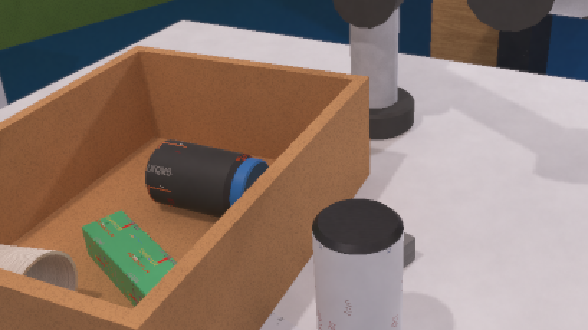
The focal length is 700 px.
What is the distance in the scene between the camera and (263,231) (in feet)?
1.85

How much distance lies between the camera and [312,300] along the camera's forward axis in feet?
2.03

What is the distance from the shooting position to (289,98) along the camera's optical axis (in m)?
0.77

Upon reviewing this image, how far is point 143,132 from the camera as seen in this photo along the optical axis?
2.863 ft

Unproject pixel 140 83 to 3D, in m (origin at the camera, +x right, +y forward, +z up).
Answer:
(-0.186, 0.849, 0.099)

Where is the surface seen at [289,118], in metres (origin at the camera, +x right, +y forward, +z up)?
(-0.005, 0.787, 0.053)

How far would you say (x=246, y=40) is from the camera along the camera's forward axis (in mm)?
1192

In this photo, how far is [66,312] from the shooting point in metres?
0.45

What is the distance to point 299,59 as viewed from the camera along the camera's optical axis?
1106 mm

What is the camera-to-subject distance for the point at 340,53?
1.12m

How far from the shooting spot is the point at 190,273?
47.1 centimetres

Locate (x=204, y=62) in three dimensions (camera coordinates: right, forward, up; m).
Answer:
(-0.102, 0.801, 0.118)
